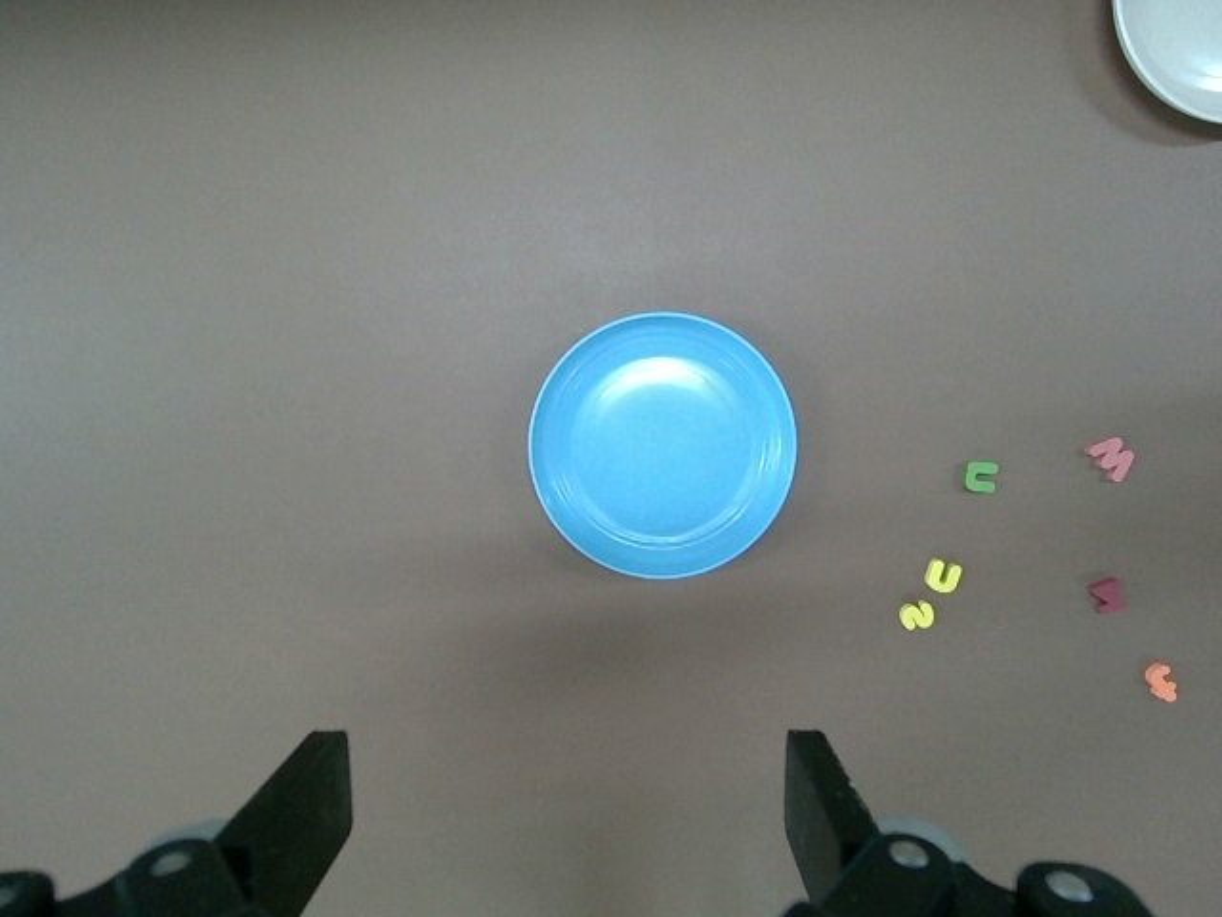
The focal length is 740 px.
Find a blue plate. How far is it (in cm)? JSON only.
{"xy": [663, 434], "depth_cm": 56.3}
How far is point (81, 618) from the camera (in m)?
0.590
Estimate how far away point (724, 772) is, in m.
0.601
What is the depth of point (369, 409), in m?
0.569
